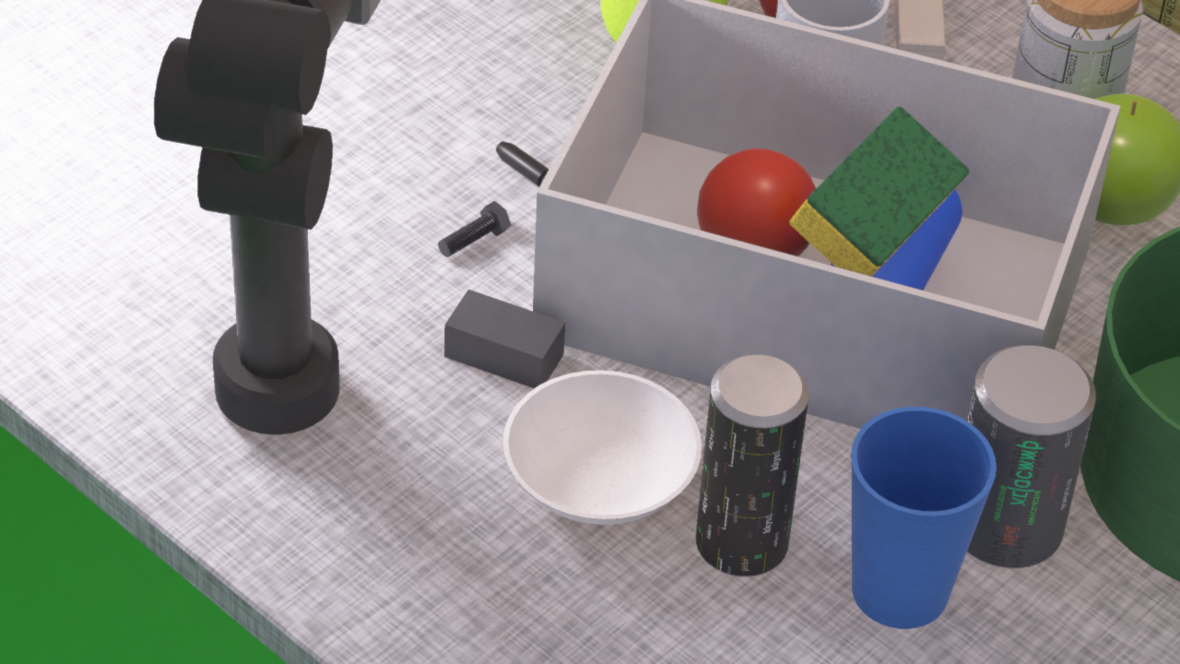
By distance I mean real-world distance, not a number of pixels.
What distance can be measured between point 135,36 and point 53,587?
657 mm

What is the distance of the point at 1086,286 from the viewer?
1.857m

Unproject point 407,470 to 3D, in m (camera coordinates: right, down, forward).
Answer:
(-0.106, 0.080, 1.730)

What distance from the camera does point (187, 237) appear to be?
1856mm

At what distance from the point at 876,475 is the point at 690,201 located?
1.005ft

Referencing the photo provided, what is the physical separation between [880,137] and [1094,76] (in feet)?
0.671

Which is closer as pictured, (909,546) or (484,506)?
(909,546)

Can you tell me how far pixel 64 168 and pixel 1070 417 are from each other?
2.206 ft

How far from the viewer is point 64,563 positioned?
8.195 feet

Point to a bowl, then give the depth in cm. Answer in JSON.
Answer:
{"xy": [602, 446], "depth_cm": 174.3}

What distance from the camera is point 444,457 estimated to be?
173.8 centimetres

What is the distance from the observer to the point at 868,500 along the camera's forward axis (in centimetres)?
159.1

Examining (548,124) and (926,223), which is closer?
(926,223)

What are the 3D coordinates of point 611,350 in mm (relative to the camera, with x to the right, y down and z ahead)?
(13, 11, 1793)

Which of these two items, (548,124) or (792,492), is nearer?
(792,492)

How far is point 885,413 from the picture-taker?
1.625 m

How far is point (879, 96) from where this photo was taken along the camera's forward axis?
1.846 metres

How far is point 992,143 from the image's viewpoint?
1.841 m

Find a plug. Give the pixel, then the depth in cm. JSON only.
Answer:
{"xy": [522, 162], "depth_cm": 189.7}
